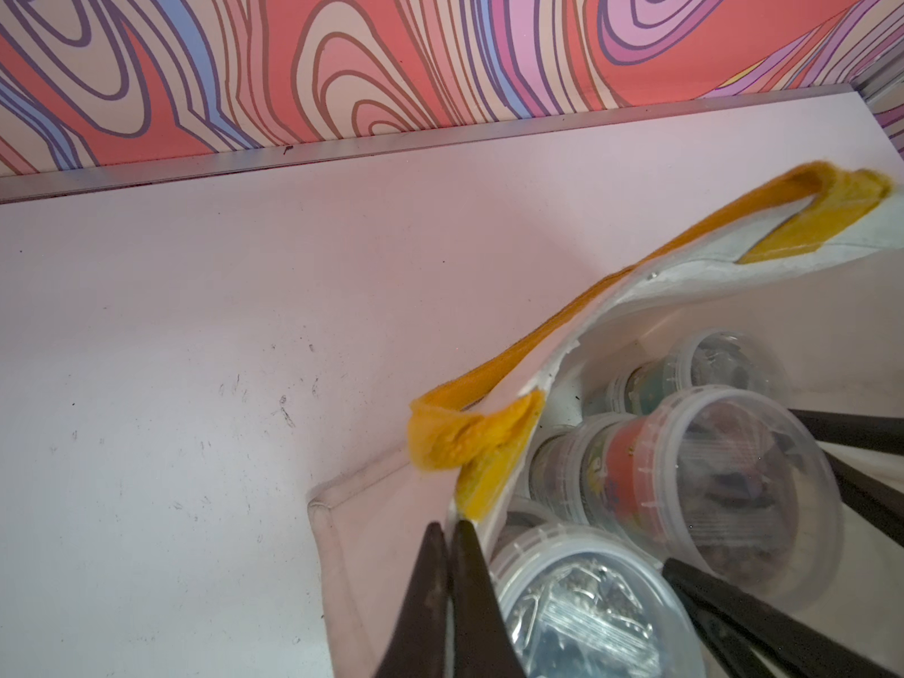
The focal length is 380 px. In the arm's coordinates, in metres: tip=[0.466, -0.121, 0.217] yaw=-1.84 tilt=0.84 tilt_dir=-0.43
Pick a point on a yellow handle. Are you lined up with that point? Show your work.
Yellow handle: at (453, 439)
Where the gripper would land, going straight down: (392, 505)
Error right in the image: about 0.002 m
Error up in the image: about 0.024 m
Image right, in the arm's axes = (cos(yaw), sin(yaw)) = (cos(-1.84), sin(-1.84)) = (-0.266, -0.964)
Image up, in the arm's axes = (-sin(yaw), cos(yaw)) = (0.964, -0.266)
Move = error right * image right + error up * image up = 0.002 * (-0.266, -0.964) + 0.024 * (0.964, -0.266) = (0.023, -0.008) m
Goal = tip + move = (0.466, -0.121) + (0.023, -0.008) = (0.489, -0.129) m
Length of the move = sqrt(0.023^2 + (-0.008)^2) = 0.024 m
Lined up (within 0.02 m)? 0.024 >= 0.02, so no
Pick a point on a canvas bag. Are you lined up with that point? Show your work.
Canvas bag: at (826, 215)
Where the gripper would land, going straight down: (392, 505)
Error right in the image: about 0.139 m
Error up in the image: about 0.099 m
Image right, in the arm's axes = (cos(yaw), sin(yaw)) = (cos(-1.84), sin(-1.84)) = (-0.266, -0.964)
Image up, in the arm's axes = (-sin(yaw), cos(yaw)) = (0.964, -0.266)
Move = error right * image right + error up * image up = 0.139 * (-0.266, -0.964) + 0.099 * (0.964, -0.266) = (0.058, -0.160) m
Goal = tip + move = (0.466, -0.121) + (0.058, -0.160) = (0.524, -0.281) m
Length of the move = sqrt(0.058^2 + (-0.160)^2) = 0.170 m
Lined up (within 0.02 m)? 0.170 >= 0.02, so no
